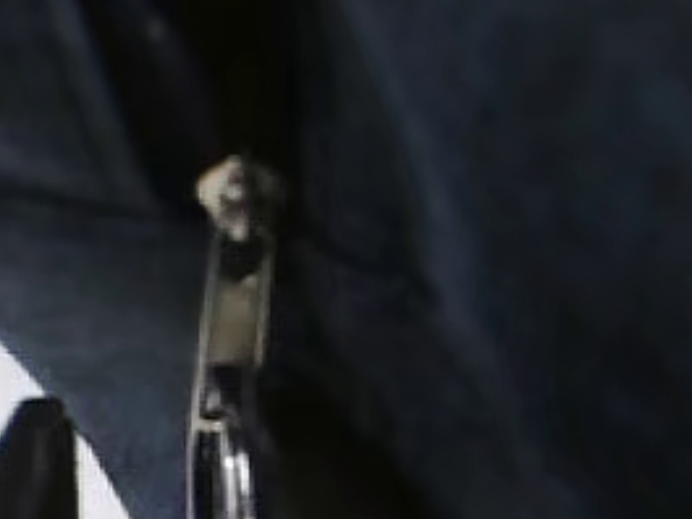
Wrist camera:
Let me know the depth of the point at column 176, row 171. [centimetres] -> 10.8 centimetres
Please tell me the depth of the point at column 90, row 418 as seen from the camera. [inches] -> 5.6 inches
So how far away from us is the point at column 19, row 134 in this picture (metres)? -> 0.107 metres
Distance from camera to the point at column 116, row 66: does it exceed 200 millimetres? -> Nope
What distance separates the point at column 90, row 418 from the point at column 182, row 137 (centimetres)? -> 5.0 centimetres
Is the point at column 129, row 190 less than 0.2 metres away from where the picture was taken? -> Yep
